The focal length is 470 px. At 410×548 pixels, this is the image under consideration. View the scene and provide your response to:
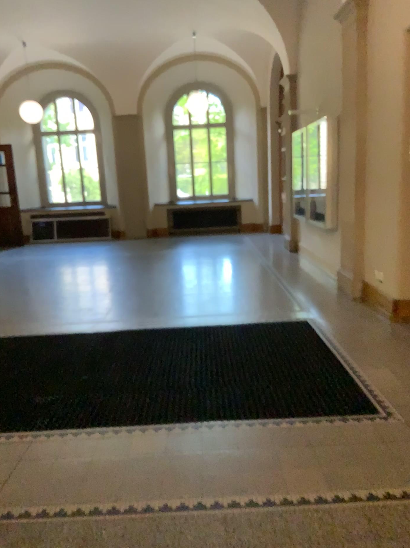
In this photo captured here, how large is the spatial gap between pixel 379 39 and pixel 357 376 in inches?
132

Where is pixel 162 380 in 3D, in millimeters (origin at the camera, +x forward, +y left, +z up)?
(3574, 323, -801)

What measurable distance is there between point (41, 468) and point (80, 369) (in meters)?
1.39

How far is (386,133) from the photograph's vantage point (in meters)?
4.57

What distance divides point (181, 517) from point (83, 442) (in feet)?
2.94

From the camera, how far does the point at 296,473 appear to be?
2.36 metres

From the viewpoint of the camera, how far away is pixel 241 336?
14.8 feet

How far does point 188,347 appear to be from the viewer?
4301 millimetres

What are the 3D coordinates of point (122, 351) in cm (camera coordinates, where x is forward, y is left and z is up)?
(423, 74, -69)

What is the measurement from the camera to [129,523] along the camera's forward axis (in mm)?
2061

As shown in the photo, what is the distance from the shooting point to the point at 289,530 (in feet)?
6.53

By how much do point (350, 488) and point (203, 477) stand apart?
70cm

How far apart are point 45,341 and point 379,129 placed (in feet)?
12.7

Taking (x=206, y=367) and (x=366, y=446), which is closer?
(x=366, y=446)

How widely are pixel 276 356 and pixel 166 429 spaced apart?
1.39 meters

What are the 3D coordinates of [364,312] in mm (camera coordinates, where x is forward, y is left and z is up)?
(4971, -1666, -400)

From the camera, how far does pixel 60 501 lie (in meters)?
2.22

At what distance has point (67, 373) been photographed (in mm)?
3783

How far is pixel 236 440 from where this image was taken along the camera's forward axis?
8.84ft
